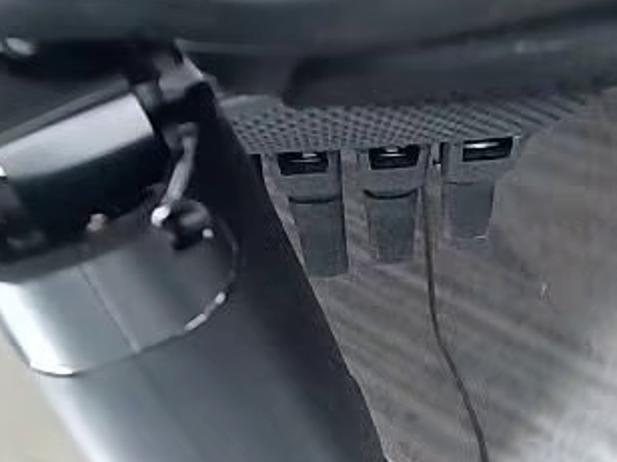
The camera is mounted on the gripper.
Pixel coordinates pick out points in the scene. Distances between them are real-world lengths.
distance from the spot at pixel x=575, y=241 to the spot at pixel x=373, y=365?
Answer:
11.6 in.
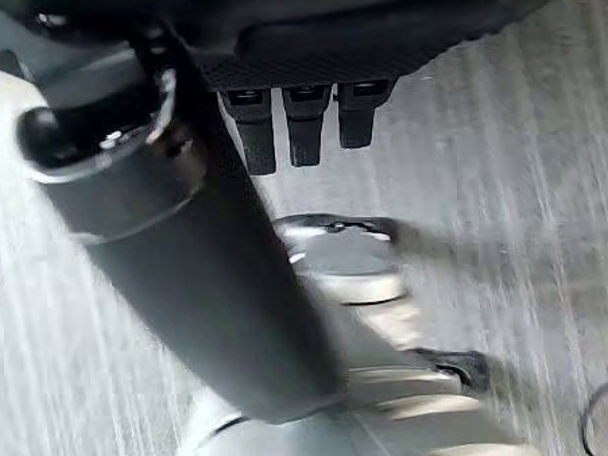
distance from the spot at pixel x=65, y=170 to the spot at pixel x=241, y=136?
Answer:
4.1 in.
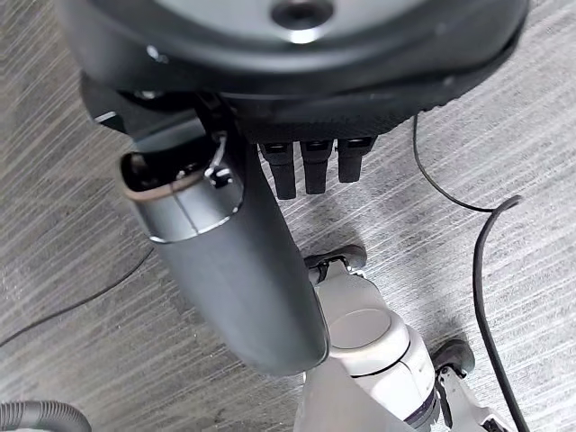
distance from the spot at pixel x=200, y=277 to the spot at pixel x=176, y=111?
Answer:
1.5 in.
